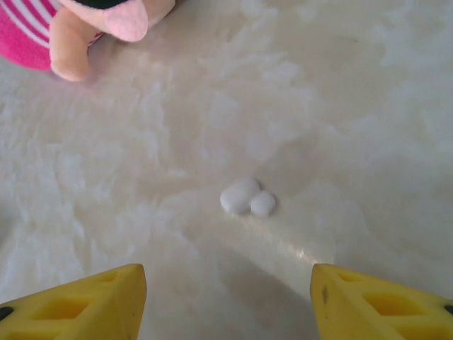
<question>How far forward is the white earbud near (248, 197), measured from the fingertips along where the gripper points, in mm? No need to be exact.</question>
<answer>60mm</answer>
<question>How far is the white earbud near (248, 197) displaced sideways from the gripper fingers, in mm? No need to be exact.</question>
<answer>Right: 11mm</answer>
